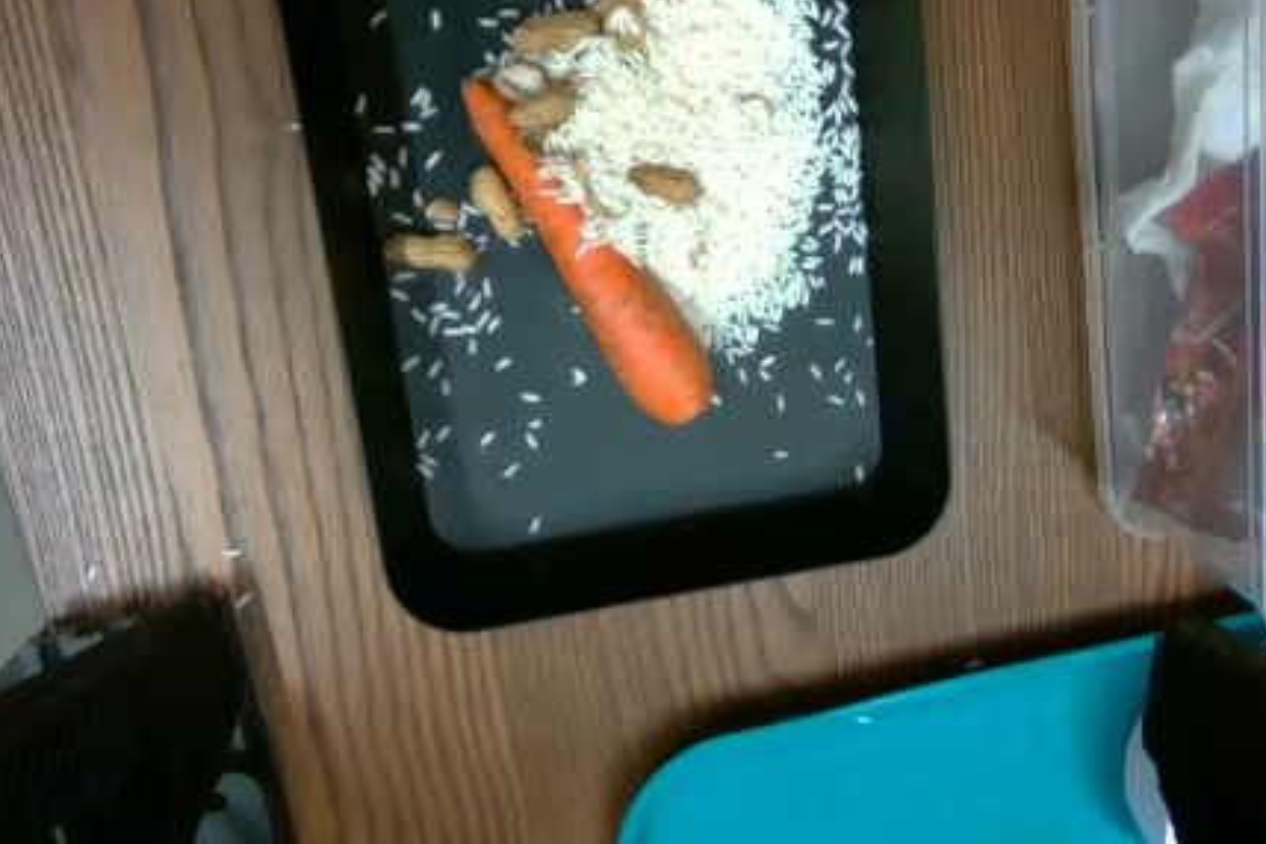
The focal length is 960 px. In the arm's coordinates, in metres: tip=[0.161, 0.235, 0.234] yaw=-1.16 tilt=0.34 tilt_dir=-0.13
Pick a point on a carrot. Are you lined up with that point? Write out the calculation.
Carrot: pixel (650, 346)
Spot straight below the gripper: (567, 301)
Offset right in the image ≈ 0.026 m
Offset up in the image ≈ -0.011 m
Image right, in the arm's axes = (cos(yaw), sin(yaw)) = (cos(-1.16), sin(-1.16)) = (0.399, -0.917)
Image up, in the arm's axes = (-sin(yaw), cos(yaw)) = (0.917, 0.399)
Move = offset right × image right + offset up × image up = 0.026 × (0.399, -0.917) + (-0.011) × (0.917, 0.399) = (0.000, -0.028) m
Target = tip + move = (0.161, 0.235) + (0.000, -0.028) = (0.161, 0.207) m
Length of the move = √(0.000² + (-0.028)²) = 0.028 m
Lined up (within 0.02 m)? 0.028 ≥ 0.02, so no
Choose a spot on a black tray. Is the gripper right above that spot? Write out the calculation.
Black tray: pixel (801, 479)
Spot straight below the gripper: (567, 301)
Offset right in the image ≈ 0.085 m
Offset up in the image ≈ -0.068 m
Image right, in the arm's axes = (cos(yaw), sin(yaw)) = (cos(-1.16), sin(-1.16)) = (0.399, -0.917)
Image up, in the arm's axes = (-sin(yaw), cos(yaw)) = (0.917, 0.399)
Move = offset right × image right + offset up × image up = 0.085 × (0.399, -0.917) + (-0.068) × (0.917, 0.399) = (-0.028, -0.105) m
Target = tip + move = (0.161, 0.235) + (-0.028, -0.105) = (0.133, 0.130) m
Length of the move = √((-0.028)² + (-0.105)²) = 0.109 m
Lined up (within 0.02 m)? 0.109 ≥ 0.02, so no
